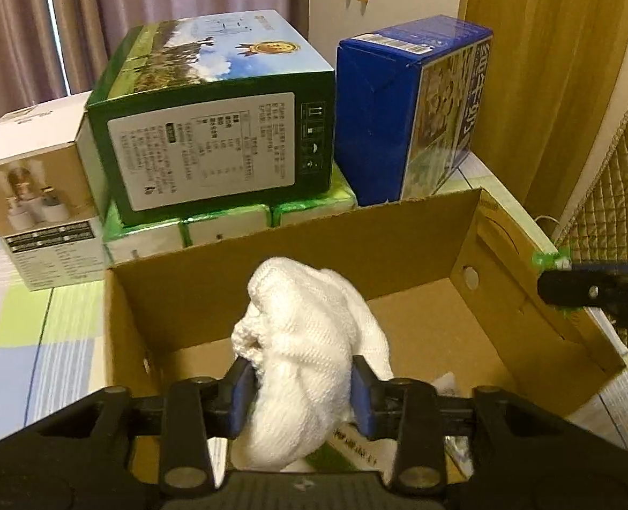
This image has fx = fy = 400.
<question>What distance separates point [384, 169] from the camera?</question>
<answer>41.9 centimetres</answer>
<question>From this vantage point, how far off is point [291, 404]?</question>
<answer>11.8 centimetres</answer>
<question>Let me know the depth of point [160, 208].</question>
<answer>34.1 centimetres</answer>
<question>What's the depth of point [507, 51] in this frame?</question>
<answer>56.0 centimetres</answer>
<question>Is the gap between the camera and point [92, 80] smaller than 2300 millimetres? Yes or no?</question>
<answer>yes</answer>
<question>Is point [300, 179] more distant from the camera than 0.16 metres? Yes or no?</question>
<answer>yes</answer>
